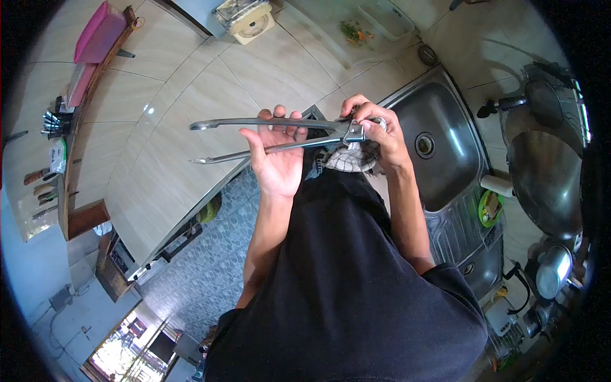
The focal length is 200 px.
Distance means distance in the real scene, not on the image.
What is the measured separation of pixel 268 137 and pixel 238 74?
1.525 feet

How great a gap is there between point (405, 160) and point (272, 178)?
0.677 feet

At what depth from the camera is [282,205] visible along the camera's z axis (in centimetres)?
32.0

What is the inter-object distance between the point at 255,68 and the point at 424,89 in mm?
638

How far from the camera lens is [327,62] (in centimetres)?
53.9

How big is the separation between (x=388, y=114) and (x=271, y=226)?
0.262m

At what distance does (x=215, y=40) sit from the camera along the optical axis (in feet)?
1.794

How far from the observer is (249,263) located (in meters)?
0.385

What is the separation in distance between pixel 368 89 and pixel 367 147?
0.375 m

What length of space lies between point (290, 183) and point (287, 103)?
1.270 ft

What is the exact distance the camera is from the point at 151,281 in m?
2.236

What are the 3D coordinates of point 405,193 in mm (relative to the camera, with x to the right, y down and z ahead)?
(189, 1, 308)

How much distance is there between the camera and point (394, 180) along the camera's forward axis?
0.312 meters

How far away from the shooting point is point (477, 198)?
58.7 centimetres

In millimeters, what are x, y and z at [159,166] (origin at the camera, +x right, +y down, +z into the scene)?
(-621, -117, 710)

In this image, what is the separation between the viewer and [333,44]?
0.515 metres

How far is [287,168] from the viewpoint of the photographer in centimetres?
30.2

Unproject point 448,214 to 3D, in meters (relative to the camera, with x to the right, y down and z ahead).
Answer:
(0.603, 0.087, 0.612)
